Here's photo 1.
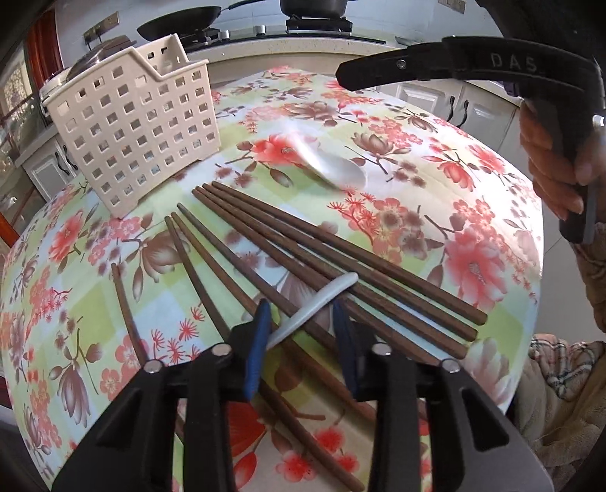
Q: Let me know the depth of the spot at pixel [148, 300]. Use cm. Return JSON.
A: {"result_cm": 13.9}
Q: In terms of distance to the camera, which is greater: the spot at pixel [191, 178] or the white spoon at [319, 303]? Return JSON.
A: {"result": "spot at pixel [191, 178]"}
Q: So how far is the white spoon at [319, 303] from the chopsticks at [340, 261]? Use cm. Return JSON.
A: {"result_cm": 3.5}
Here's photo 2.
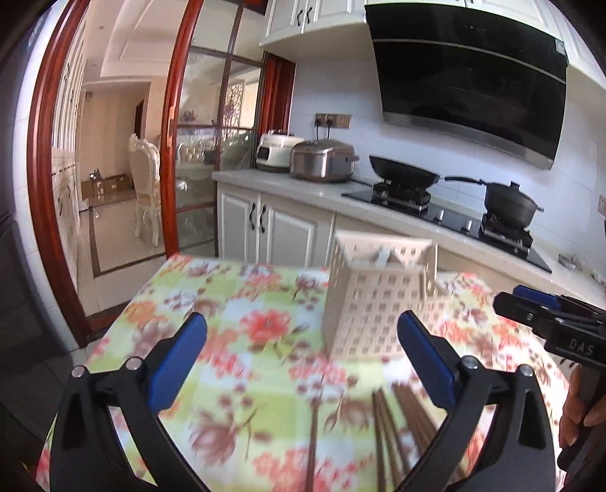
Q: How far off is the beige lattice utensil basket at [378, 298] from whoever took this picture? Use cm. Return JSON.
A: {"result_cm": 23.2}
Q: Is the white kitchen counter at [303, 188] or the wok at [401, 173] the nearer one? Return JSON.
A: {"result": "wok"}
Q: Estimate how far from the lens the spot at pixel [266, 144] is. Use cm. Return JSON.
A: {"result_cm": 124.1}
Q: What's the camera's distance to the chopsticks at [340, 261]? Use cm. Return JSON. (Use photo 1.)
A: {"result_cm": 15.5}
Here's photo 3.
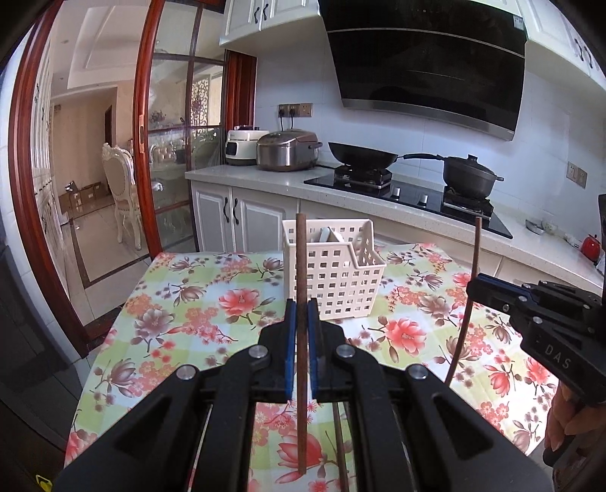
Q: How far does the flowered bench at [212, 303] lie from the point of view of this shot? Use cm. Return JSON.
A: {"result_cm": 39.5}
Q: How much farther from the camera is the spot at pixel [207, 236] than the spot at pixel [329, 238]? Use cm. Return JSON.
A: {"result_cm": 95.1}
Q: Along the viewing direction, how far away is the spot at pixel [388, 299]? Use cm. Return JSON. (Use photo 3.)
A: {"result_cm": 42.8}
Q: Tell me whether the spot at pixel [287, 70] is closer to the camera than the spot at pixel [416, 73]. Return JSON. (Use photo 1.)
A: {"result": false}
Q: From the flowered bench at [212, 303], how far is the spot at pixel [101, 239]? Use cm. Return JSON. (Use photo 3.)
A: {"result_cm": 289.6}
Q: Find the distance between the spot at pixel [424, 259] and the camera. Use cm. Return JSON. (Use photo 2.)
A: {"result_cm": 30.0}
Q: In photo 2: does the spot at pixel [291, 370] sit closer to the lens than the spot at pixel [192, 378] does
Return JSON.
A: {"result": false}
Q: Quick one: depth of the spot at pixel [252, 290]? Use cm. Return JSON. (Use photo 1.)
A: {"result_cm": 14.6}
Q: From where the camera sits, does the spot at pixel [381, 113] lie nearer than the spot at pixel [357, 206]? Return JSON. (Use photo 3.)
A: {"result": false}
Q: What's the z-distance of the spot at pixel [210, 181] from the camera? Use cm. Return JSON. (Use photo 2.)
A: {"result_cm": 137.7}
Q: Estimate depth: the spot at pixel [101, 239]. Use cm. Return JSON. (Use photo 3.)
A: {"result_cm": 211.1}
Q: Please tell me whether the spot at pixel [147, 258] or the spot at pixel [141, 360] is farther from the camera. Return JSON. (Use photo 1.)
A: {"result": "spot at pixel [147, 258]"}
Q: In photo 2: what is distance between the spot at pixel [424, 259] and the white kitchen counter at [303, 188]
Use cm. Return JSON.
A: {"result_cm": 66.1}
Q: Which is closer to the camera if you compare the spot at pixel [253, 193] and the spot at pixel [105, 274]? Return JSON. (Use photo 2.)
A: {"result": "spot at pixel [253, 193]"}
